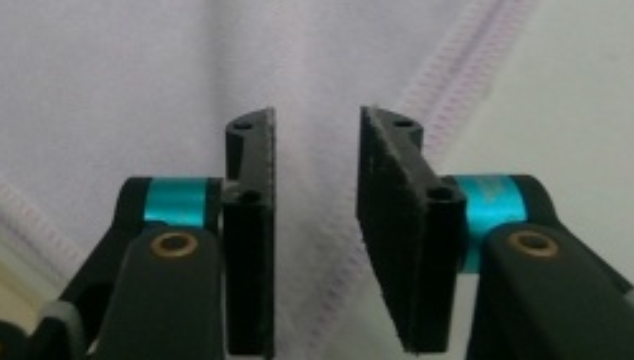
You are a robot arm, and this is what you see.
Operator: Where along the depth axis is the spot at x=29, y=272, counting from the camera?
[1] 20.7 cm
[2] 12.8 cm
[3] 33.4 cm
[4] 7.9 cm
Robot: 2
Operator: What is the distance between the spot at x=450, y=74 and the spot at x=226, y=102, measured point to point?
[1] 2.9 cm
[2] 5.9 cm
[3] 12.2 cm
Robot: 2
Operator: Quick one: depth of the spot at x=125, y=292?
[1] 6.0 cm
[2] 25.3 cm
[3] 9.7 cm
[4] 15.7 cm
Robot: 1
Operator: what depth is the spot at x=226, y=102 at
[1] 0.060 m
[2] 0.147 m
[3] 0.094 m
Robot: 2
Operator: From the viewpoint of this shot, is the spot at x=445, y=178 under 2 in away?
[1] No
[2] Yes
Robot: 1
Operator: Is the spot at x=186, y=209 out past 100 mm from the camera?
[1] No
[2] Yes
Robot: 1
